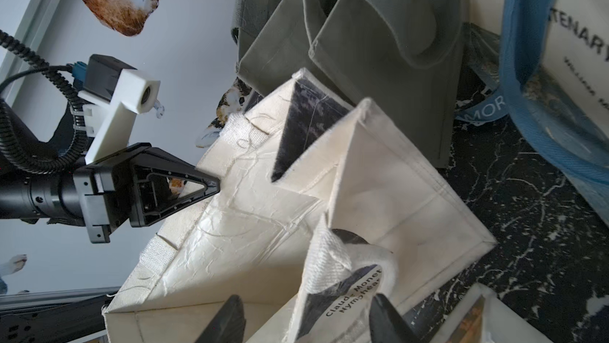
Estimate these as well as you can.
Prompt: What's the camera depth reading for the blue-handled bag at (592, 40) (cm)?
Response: 17.7 cm

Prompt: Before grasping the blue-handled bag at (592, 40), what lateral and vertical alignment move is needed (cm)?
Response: 20.5 cm right / 8.5 cm up

